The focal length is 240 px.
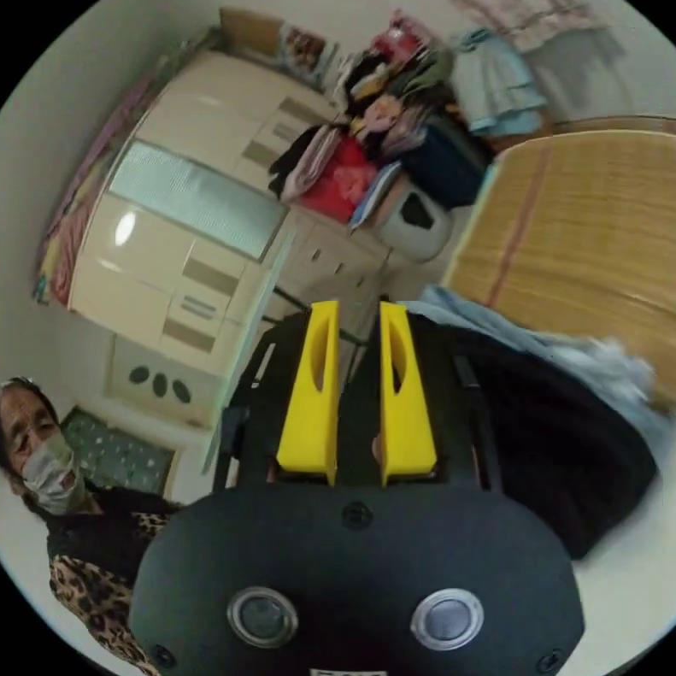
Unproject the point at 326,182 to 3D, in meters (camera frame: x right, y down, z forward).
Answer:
(-0.078, -0.848, 1.161)

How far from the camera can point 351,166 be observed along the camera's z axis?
3.687 ft

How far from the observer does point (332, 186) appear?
1171 millimetres

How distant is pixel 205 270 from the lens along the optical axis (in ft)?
4.917

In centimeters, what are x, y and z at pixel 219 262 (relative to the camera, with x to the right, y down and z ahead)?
(-82.1, -50.6, 150.5)

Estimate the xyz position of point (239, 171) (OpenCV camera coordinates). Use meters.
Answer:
(-0.683, -1.097, 1.318)

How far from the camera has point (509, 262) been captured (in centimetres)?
31.3

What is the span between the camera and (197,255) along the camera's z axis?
1451 mm

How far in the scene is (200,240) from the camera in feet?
4.667

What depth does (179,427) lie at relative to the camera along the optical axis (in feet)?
8.405

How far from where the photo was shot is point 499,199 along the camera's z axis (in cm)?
37.2

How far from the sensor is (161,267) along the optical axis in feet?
4.614
